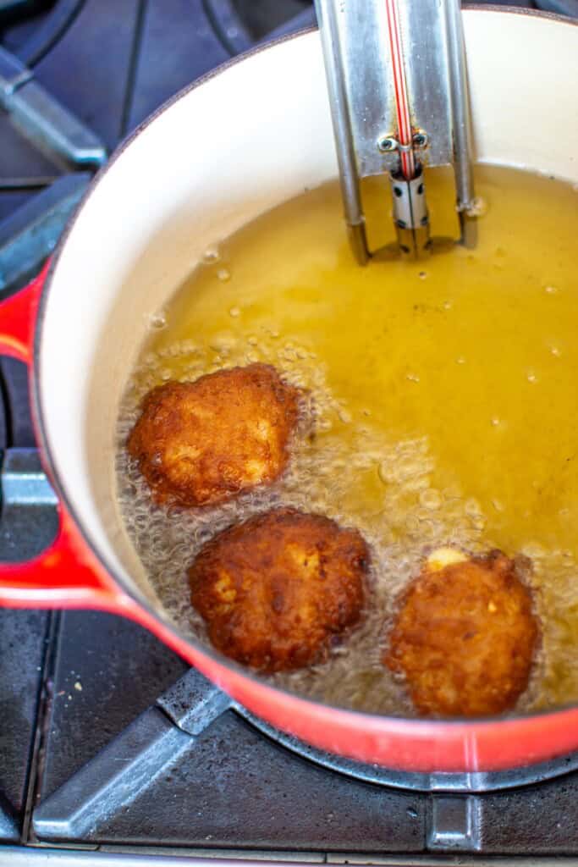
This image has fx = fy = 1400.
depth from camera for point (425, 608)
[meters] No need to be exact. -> 0.51 m from the camera.
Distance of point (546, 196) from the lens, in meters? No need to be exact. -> Approximately 0.63 m.
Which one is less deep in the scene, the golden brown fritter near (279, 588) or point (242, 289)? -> The golden brown fritter near (279, 588), it seems.
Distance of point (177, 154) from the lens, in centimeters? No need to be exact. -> About 58 cm.
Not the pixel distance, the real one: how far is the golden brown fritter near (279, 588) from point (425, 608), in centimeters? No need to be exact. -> That's roughly 5 cm.
